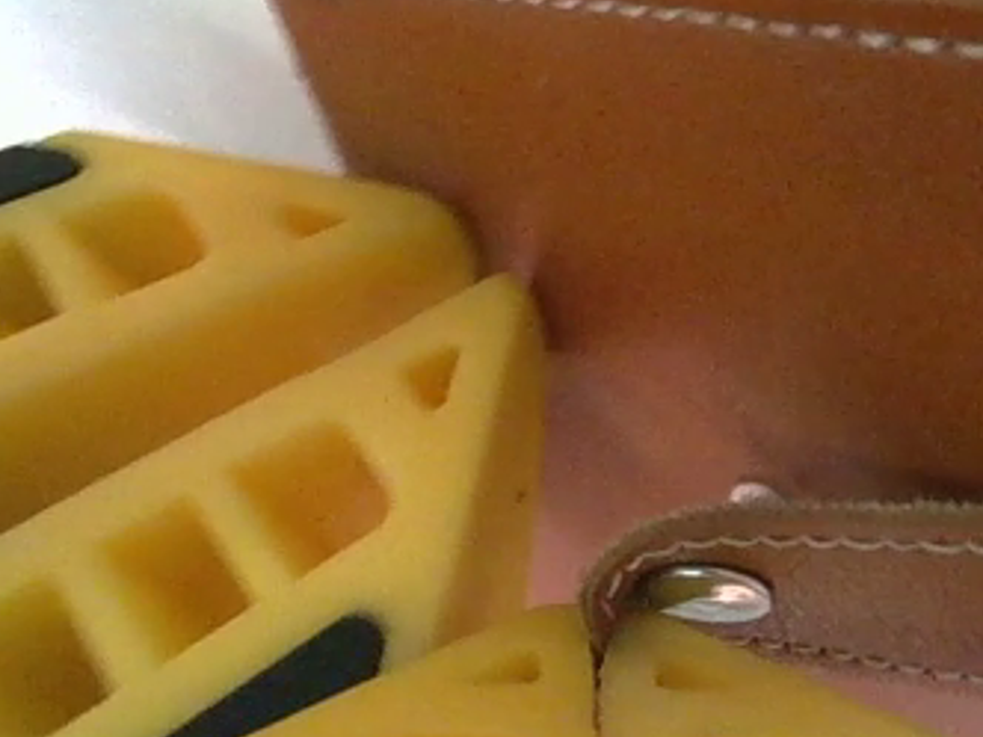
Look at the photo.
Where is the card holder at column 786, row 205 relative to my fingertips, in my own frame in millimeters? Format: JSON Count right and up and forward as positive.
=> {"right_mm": 13, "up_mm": 38, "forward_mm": 6}
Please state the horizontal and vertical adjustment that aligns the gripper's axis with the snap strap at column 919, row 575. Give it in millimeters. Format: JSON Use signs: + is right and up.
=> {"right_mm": 23, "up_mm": 13}
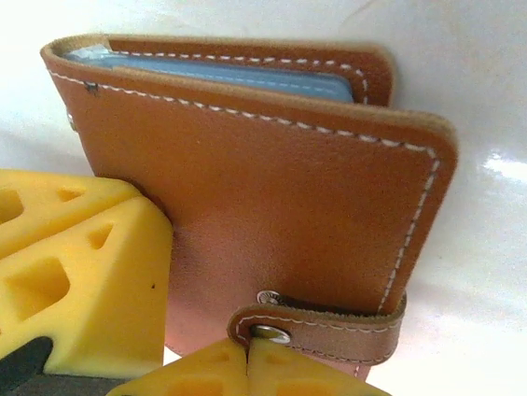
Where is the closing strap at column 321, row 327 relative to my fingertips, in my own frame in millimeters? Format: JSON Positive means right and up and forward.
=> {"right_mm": 15, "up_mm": 19, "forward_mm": -10}
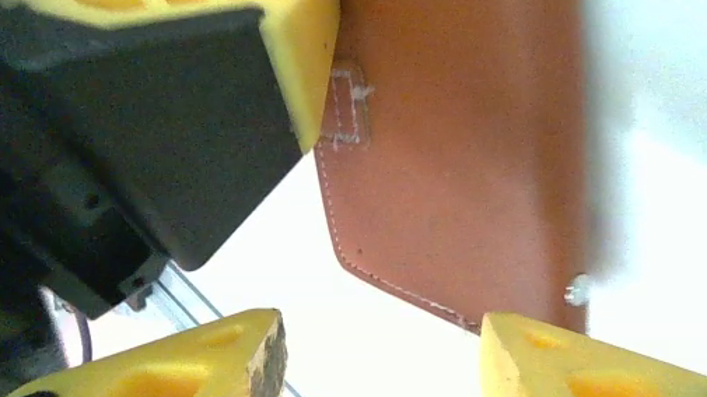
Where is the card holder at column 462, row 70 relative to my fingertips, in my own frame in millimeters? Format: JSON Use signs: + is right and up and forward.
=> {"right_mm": 16, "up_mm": 35, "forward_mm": 36}
